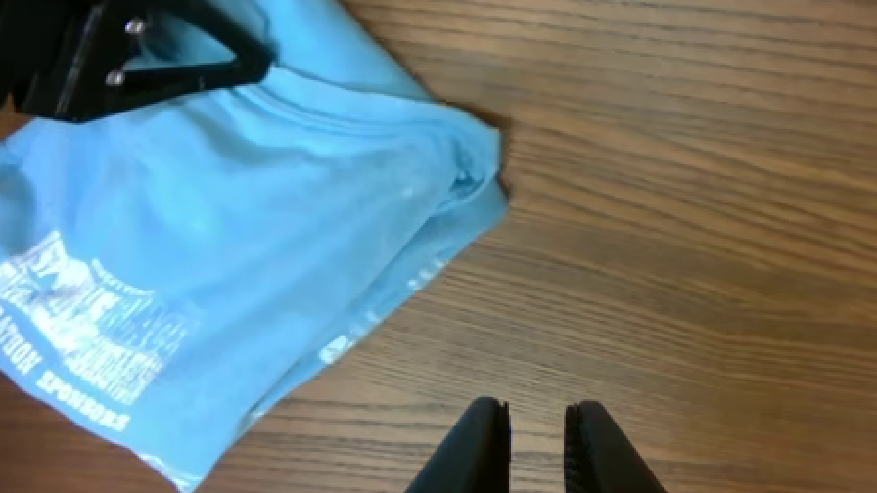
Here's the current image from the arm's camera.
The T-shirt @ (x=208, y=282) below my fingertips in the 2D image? no
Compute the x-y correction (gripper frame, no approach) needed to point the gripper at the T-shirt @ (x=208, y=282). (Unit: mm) left 155 and down 88
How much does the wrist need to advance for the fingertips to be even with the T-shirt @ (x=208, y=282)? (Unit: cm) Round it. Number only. 18
